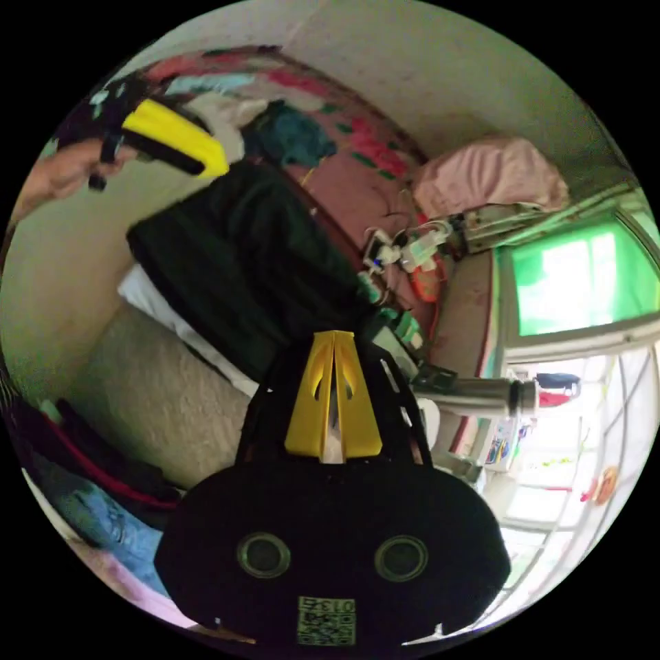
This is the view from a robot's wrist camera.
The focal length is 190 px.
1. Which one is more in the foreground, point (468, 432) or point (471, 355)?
Point (468, 432).
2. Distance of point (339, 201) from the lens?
27.0 inches.
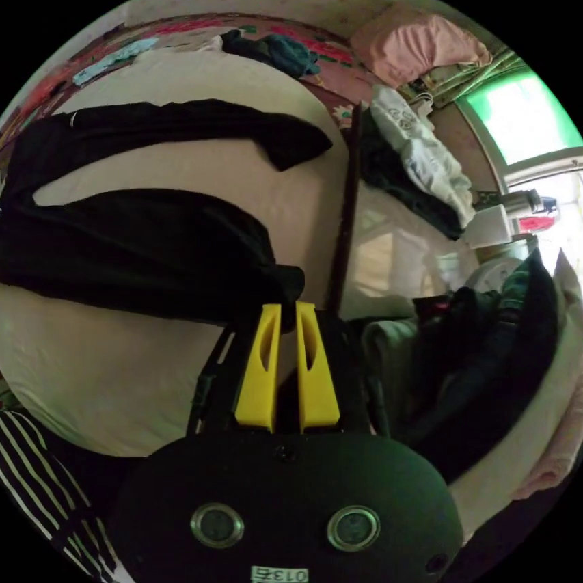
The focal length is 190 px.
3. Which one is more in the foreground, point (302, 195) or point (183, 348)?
Point (183, 348).
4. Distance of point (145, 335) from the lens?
10.1 inches.
